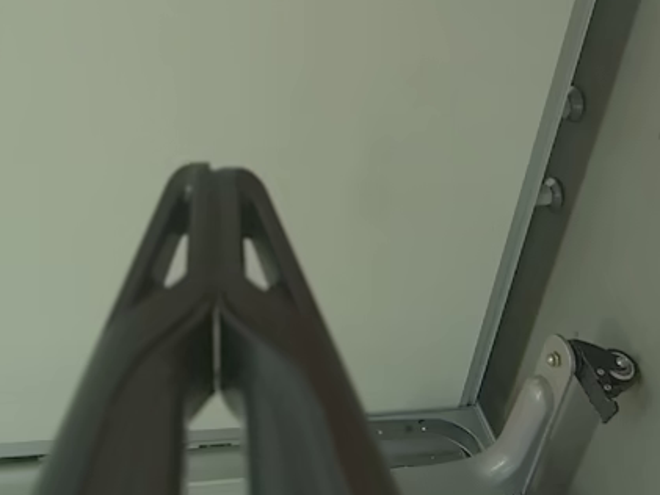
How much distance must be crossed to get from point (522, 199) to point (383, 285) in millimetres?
171

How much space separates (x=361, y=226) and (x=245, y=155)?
0.16m

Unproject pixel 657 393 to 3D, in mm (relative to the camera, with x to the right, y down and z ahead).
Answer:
(298, 131, 803)

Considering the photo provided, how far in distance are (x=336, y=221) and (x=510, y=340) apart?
1.071 feet

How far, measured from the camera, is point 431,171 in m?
0.79

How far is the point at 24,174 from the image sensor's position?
0.67m

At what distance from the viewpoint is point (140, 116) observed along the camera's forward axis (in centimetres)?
66.9

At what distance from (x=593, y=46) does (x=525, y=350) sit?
38.3cm

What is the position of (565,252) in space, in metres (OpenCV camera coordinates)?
(0.255, 0.002, 0.920)

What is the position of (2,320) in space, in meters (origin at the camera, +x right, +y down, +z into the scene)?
(-0.335, 0.079, 0.767)

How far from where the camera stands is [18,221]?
70.0cm

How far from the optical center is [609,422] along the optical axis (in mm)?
881

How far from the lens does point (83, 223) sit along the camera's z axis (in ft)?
2.37

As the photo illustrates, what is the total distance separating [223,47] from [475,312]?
0.45m

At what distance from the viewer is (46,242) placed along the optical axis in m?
0.72

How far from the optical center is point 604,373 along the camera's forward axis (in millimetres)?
803

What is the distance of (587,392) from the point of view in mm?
814
